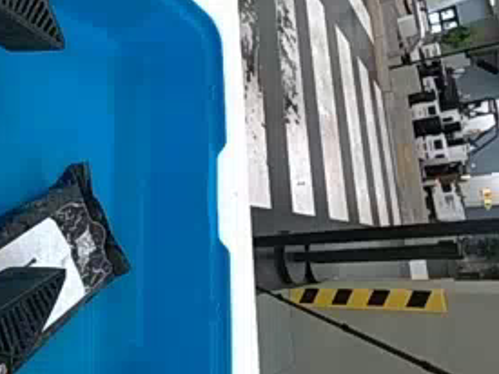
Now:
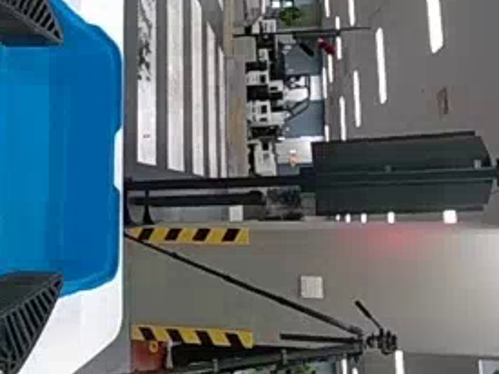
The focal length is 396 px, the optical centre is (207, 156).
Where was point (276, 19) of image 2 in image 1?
[439, 43]
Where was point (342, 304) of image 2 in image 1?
out of view
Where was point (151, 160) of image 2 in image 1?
[309, 210]
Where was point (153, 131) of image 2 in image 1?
[308, 178]
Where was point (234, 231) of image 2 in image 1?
[424, 294]
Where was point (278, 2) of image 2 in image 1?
[439, 26]
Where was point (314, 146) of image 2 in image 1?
out of view
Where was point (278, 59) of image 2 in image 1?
[448, 85]
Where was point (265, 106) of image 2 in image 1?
[440, 140]
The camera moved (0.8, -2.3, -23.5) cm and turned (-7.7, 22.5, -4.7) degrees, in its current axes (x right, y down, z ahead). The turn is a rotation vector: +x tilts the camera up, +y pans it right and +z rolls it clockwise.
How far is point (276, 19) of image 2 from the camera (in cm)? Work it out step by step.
In image 1: (439, 43)
Lens distortion: small
Without the rotation = (439, 43) rotated by (7.7, -22.5, 4.7) degrees = (276, 14)
Parallax in y = 14 - 19 = -5 px, too small to triangulate
Estimated depth ≈ 784.5 cm
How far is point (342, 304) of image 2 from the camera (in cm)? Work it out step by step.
In image 1: out of view, so can't triangulate
Estimated depth ≈ 232.5 cm
